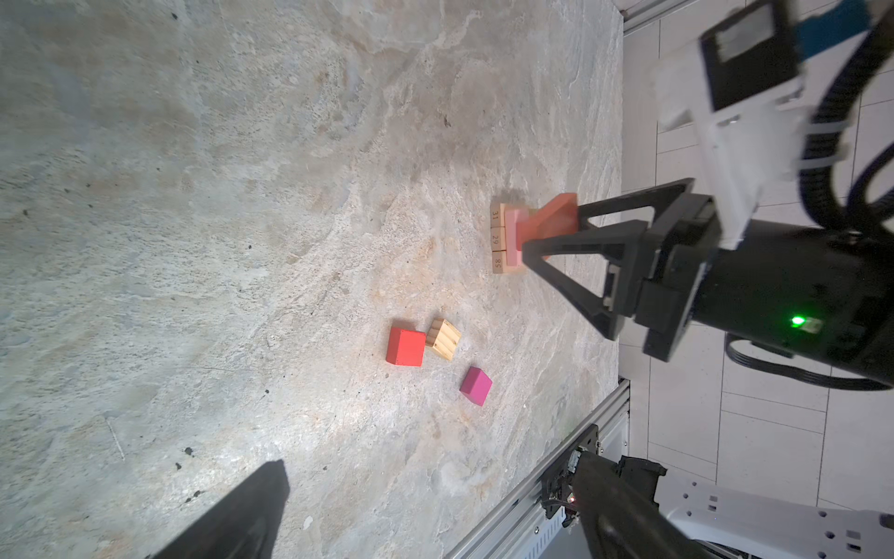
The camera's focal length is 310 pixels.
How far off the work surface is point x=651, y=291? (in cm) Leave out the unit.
18.0
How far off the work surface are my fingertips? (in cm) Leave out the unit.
16.3
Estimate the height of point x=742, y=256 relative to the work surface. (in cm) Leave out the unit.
21.7
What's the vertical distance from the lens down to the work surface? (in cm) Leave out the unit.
23.0
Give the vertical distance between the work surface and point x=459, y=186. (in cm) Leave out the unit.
0.0
